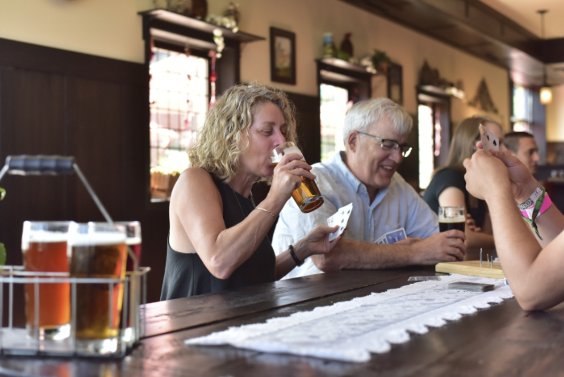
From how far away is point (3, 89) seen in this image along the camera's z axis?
10.7ft

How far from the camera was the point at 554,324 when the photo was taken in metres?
1.04

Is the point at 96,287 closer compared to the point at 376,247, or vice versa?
the point at 96,287

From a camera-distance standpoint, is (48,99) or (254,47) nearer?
(48,99)

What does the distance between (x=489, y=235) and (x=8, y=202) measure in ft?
8.83

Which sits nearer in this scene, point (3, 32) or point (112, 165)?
point (3, 32)

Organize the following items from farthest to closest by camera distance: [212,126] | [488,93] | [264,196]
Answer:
[488,93], [264,196], [212,126]

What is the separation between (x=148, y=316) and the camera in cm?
115

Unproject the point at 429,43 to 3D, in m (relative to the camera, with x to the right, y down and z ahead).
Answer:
(2.08, -2.04, 7.97)

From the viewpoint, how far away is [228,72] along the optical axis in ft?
16.0

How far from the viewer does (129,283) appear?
88 centimetres

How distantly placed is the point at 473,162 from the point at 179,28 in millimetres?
3454

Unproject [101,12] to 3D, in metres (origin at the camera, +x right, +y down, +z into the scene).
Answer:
(-1.21, -1.18, 3.80)

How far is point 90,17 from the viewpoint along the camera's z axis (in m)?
3.74

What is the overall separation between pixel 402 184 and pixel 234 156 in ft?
3.64

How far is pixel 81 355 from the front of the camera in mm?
826

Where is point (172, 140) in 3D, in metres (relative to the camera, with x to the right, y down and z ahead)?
(-0.87, -0.39, 4.52)

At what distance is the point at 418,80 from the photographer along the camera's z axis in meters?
7.69

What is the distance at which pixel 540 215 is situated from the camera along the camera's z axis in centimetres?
158

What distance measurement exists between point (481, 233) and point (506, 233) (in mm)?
1819

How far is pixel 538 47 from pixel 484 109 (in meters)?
1.28

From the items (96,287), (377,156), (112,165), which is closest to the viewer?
(96,287)

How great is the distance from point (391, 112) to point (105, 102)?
7.17 ft
